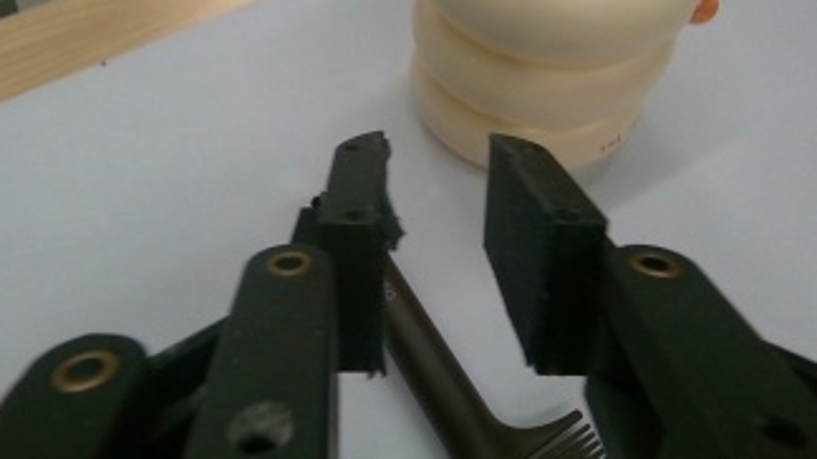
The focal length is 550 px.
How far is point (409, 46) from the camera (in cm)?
28.7
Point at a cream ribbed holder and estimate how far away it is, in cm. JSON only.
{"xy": [513, 51], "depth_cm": 18.2}
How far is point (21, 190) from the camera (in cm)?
24.3
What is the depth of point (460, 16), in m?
0.18
